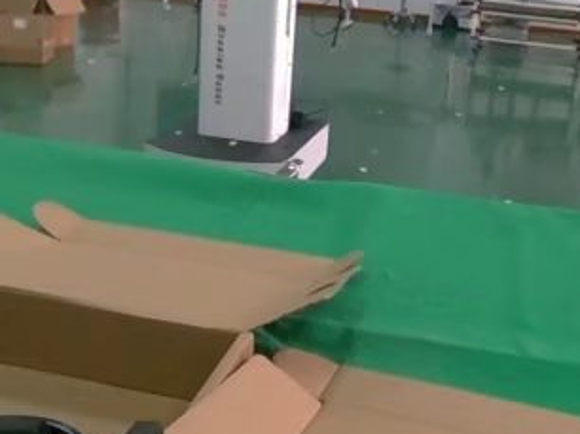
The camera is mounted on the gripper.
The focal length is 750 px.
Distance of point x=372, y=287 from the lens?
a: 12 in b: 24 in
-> b: 24 in
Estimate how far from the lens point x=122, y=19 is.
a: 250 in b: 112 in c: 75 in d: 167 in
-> a: 250 in
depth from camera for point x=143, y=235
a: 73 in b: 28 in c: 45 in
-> b: 28 in
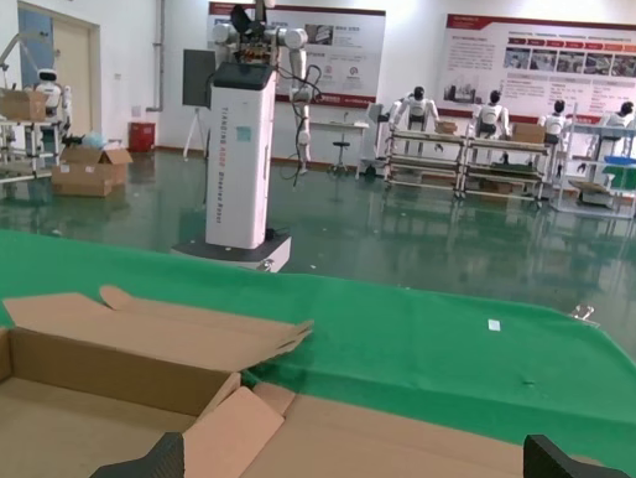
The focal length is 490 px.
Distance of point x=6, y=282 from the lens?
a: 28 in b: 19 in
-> a: 28 in
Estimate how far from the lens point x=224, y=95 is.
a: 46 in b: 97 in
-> b: 97 in
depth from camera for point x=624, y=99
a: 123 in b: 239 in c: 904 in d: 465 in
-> b: 239 in
